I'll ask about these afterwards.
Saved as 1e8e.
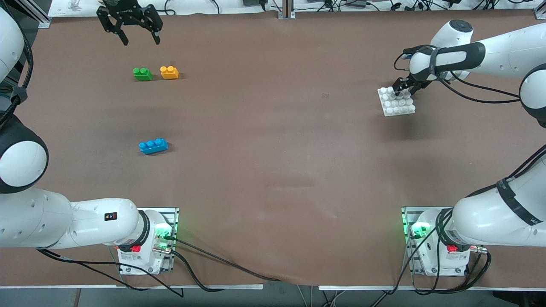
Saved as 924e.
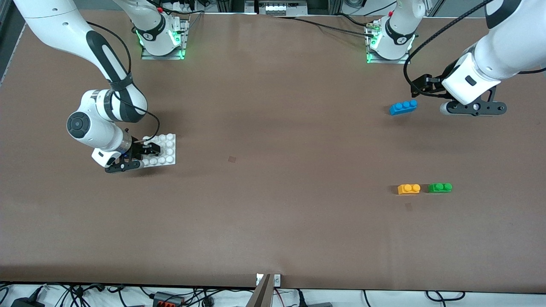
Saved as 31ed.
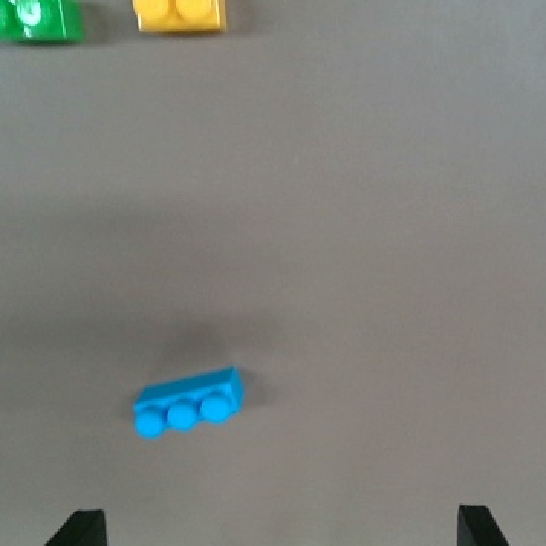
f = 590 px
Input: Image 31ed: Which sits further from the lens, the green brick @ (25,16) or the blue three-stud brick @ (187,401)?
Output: blue three-stud brick
